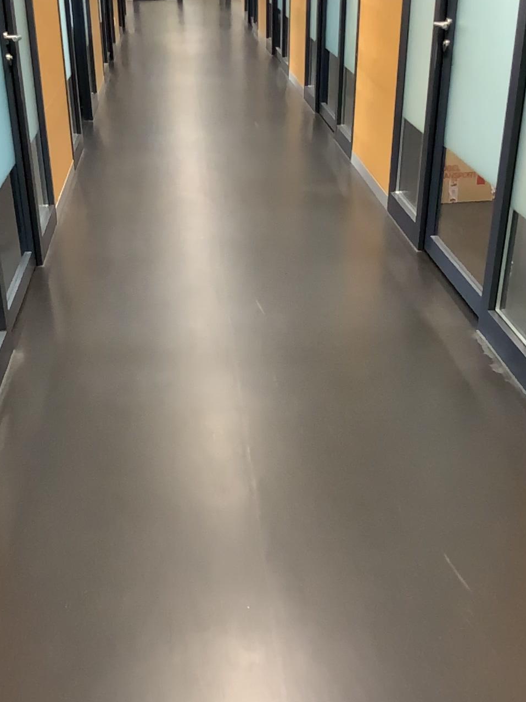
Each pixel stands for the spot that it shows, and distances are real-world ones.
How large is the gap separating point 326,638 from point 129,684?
45cm

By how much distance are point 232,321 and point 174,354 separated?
361 mm

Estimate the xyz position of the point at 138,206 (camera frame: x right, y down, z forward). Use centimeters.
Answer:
(-70, -80, 482)

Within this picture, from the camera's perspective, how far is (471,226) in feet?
14.9

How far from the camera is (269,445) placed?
8.83 ft

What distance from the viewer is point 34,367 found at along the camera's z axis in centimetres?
314

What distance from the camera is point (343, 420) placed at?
9.27 ft

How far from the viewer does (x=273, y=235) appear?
14.6ft

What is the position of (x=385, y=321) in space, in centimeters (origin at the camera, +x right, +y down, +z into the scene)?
(48, -12, 351)

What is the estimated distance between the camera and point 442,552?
7.37ft

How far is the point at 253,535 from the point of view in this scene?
7.52 ft

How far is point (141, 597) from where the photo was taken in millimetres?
2079

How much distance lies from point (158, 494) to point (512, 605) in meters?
0.98

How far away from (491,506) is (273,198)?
2895 mm

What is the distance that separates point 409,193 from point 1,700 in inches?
140

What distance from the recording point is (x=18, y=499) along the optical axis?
243cm

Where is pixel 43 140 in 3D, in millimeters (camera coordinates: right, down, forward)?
(-1136, -1089, 4460)
